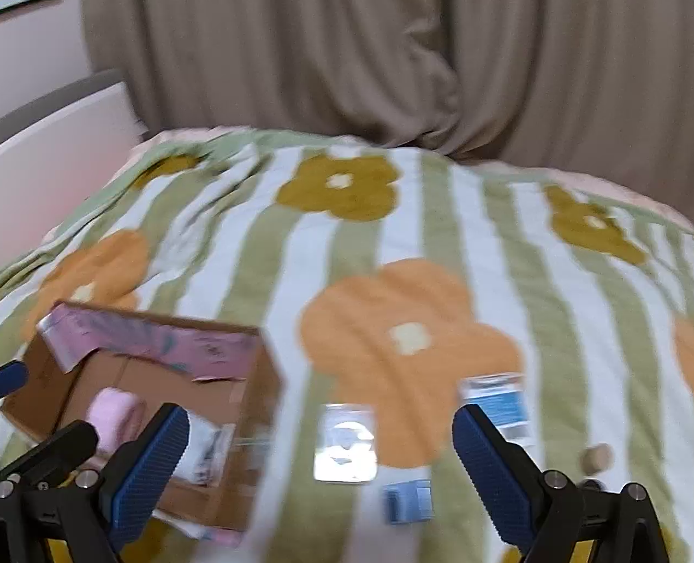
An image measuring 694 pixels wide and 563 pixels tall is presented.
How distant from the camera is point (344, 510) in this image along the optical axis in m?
0.255

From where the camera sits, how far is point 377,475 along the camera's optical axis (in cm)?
27.9

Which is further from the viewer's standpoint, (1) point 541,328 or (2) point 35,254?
(2) point 35,254

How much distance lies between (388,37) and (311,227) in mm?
551

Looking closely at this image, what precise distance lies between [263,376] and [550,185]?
0.736 metres

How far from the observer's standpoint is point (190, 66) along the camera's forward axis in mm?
835

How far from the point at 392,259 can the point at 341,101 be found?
55.5 centimetres

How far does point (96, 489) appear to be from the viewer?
0.052 metres

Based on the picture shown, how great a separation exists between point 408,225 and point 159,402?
464 millimetres

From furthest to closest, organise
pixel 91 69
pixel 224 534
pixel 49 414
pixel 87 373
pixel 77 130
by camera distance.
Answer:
pixel 91 69 → pixel 77 130 → pixel 87 373 → pixel 49 414 → pixel 224 534

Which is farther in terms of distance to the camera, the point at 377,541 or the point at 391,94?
the point at 391,94

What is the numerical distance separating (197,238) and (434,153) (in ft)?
1.824

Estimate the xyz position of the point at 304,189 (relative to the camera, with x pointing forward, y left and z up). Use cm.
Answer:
(66.1, 8.2, 18.8)

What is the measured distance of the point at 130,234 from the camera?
0.504 m

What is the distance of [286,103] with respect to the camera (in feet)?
2.863

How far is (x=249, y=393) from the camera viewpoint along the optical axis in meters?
0.238

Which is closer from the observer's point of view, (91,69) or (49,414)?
(49,414)

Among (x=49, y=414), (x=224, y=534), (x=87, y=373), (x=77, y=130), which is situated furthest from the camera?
(x=77, y=130)

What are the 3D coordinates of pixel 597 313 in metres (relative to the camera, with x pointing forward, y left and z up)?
(0.359, -0.340, -0.033)

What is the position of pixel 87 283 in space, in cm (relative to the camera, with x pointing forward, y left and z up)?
(44.5, 43.8, 0.9)

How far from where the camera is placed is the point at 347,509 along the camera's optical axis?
10.09 inches

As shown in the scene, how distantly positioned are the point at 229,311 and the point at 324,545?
0.315m

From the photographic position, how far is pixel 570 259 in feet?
1.512
